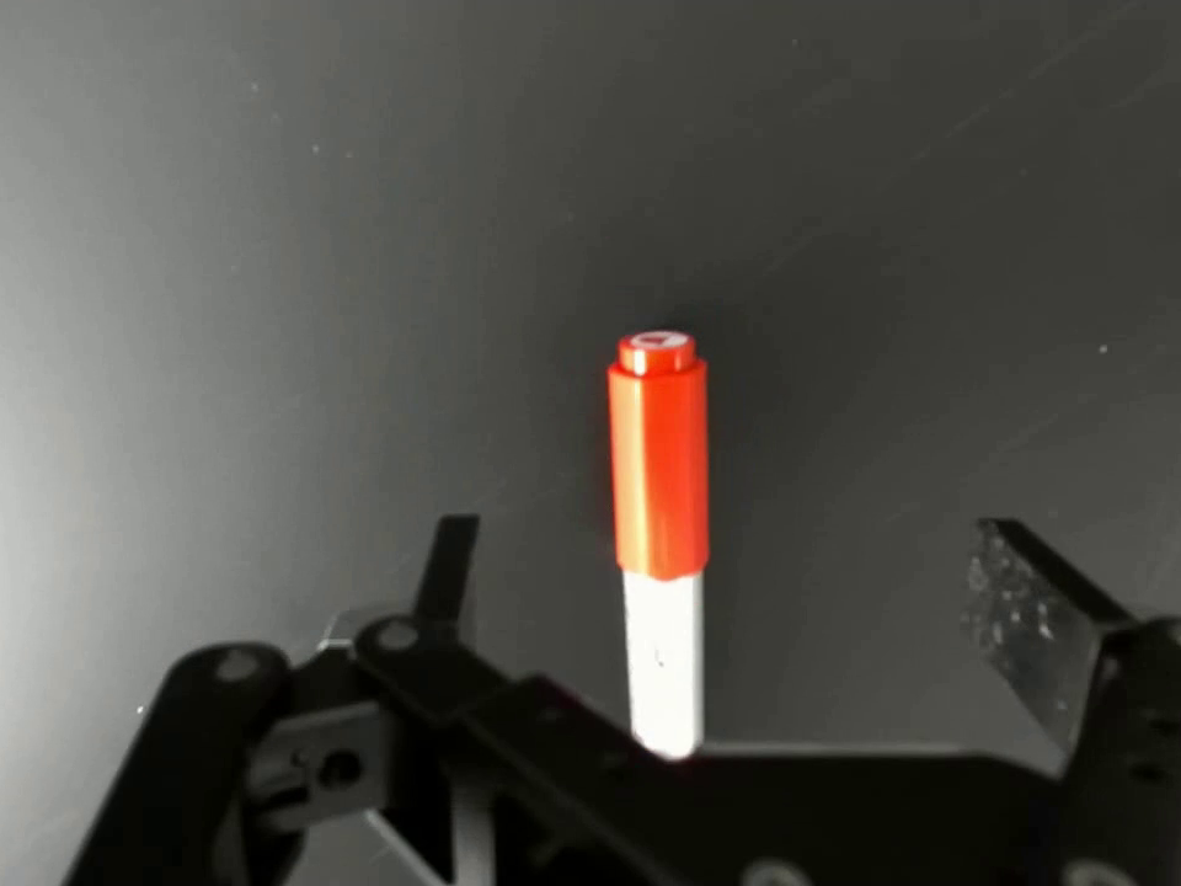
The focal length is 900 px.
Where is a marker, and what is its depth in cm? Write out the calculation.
Pixel: (657, 373)
Endpoints: (617, 545), (708, 544)
Span in the image = √((708 − 617)² + (545 − 544)²) = 91 px
Real span ≈ 1.9 cm
Distance from the camera = focal length × real span ÷ span in the image = 900 × 1.9 ÷ 91 = 18.8 cm
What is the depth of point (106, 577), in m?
0.199
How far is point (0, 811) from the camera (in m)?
0.220
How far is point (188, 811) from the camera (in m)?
0.085
